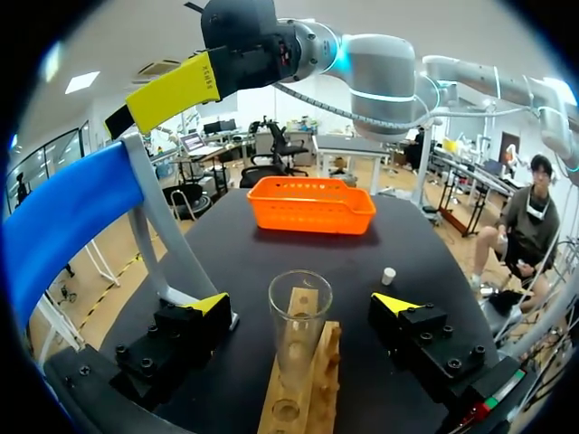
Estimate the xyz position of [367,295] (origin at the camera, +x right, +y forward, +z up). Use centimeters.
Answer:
(11.6, 29.5, -11.7)

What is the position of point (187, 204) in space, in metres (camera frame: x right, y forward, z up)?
(-0.705, 1.070, 0.134)

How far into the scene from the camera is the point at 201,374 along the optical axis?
0.560 feet

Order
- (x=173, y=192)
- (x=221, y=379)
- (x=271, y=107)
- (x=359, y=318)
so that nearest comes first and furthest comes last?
1. (x=221, y=379)
2. (x=359, y=318)
3. (x=173, y=192)
4. (x=271, y=107)

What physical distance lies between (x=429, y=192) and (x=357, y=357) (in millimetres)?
3614

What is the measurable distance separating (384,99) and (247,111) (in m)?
5.568

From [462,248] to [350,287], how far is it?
6.820 ft

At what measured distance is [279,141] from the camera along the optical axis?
255.1 cm

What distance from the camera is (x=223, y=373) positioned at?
17.9 cm

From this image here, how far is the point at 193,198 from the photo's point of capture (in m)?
1.086

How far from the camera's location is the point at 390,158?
162.26 inches

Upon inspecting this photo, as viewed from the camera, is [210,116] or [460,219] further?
[210,116]

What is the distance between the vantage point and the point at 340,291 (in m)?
0.305

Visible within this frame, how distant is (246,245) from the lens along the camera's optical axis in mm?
412

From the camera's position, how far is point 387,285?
1.016ft

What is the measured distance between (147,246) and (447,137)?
588.7 centimetres

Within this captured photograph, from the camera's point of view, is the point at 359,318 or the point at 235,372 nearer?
the point at 235,372
